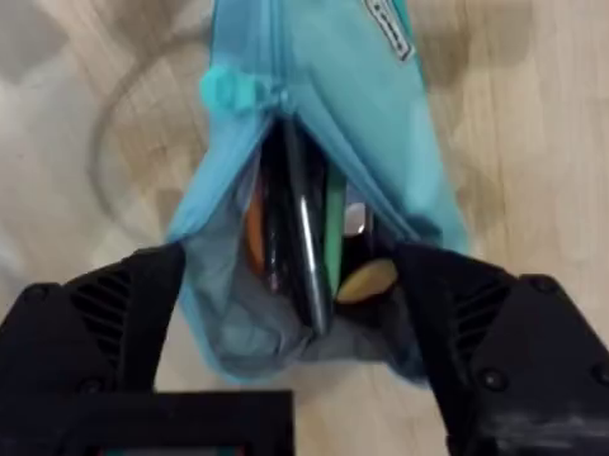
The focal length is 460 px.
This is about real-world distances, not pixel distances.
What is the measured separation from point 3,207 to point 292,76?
0.679 ft

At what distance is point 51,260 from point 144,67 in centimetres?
13.7

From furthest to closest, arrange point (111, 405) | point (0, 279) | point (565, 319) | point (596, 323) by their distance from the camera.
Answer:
point (596, 323), point (0, 279), point (565, 319), point (111, 405)

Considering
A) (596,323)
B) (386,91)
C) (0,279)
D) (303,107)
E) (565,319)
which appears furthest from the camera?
(596,323)

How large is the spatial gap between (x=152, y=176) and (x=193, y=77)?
0.203 ft

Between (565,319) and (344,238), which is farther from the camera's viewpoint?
(344,238)

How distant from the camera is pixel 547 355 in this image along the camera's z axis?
0.377ft

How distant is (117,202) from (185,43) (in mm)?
101

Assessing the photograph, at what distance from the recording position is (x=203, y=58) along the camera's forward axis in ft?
0.785

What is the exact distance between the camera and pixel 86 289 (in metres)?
0.144

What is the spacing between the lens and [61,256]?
0.285 meters

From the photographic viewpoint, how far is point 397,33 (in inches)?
8.49

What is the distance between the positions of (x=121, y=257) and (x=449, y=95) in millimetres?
215

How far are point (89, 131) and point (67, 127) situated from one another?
0.039 feet

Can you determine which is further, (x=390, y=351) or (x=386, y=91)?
(x=390, y=351)

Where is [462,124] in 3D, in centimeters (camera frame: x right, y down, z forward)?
(8.7, -5.7, 25.9)

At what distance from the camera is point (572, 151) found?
10.53 inches

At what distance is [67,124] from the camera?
0.823ft

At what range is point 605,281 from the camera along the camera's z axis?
304 millimetres

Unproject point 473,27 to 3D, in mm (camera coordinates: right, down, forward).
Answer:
(86, -103, 238)

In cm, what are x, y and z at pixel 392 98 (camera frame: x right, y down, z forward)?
(4.0, -5.9, 21.1)

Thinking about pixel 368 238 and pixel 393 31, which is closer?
pixel 393 31

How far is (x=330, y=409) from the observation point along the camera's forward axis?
1.125ft
